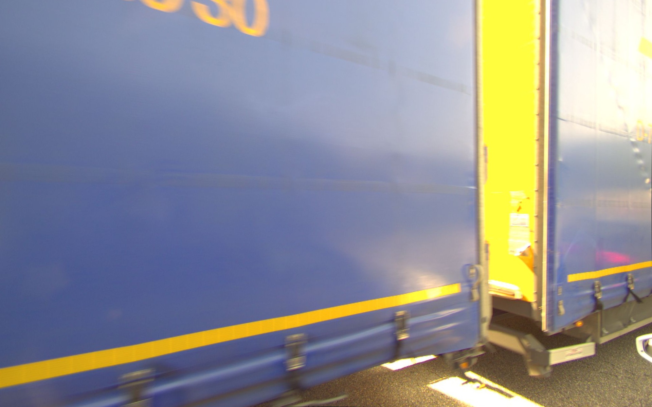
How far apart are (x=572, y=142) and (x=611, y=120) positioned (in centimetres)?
59

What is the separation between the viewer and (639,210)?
3.22 m

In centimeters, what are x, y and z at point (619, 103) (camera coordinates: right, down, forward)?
(255, -86, 293)

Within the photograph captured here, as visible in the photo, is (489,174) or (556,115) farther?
(556,115)

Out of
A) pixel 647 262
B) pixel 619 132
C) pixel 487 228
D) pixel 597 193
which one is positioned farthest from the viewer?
pixel 647 262

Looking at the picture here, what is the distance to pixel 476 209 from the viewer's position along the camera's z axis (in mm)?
2070

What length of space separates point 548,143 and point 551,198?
17.7 inches

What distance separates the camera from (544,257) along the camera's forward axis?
9.44 ft

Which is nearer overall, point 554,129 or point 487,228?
point 487,228

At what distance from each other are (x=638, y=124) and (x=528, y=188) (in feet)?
4.21

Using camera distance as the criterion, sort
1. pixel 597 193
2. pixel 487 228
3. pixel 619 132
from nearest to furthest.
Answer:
pixel 487 228 < pixel 597 193 < pixel 619 132

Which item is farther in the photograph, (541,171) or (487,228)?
(541,171)

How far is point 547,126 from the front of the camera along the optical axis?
113 inches

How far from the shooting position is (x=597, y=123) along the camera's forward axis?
274cm

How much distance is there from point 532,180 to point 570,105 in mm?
651

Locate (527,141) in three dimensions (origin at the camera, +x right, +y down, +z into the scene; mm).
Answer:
(1792, -556, 3007)

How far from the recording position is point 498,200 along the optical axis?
2.19 metres

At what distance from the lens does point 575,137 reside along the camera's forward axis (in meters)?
2.64

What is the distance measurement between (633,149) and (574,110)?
1.00 m

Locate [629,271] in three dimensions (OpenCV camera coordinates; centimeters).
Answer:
(275, 58, 305)

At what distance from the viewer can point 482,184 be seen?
211 centimetres

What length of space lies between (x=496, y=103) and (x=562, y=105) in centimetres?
106

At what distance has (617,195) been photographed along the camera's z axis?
9.66ft
